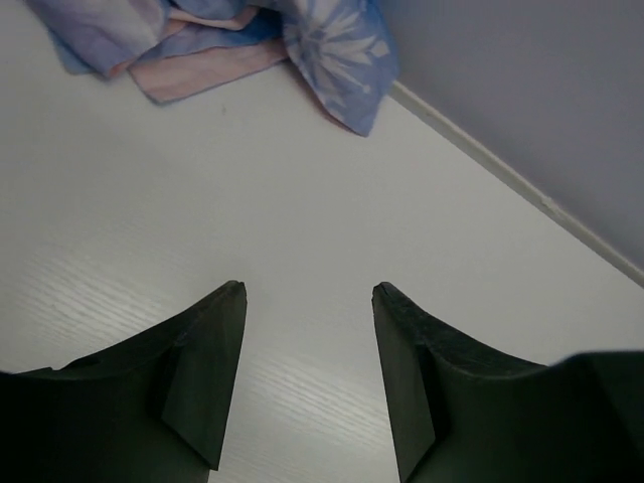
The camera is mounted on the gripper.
Q1. closer one? pixel (472, 295) / pixel (269, 382)
Answer in JSON.
A1. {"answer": "pixel (269, 382)"}

Q2. Distance of pixel (230, 167) from the lens (metres)? Answer in JSON.
A2. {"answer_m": 0.335}

Q3. Q: distance between pixel (239, 36) and pixel (230, 167) (metres)? Answer in JSON.
A3. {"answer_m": 0.132}

Q4. Is pixel (239, 36) less than 0.84 metres away from where the picture was taken? Answer in JSON.
A4. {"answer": true}

Q5. Is pixel (205, 403) set back farther from the camera than pixel (427, 60)? Answer in JSON.
A5. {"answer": false}

Q6. If I'm looking through this camera, how far away is pixel (203, 414) (metres)? Answer in JSON.
A6. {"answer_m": 0.101}

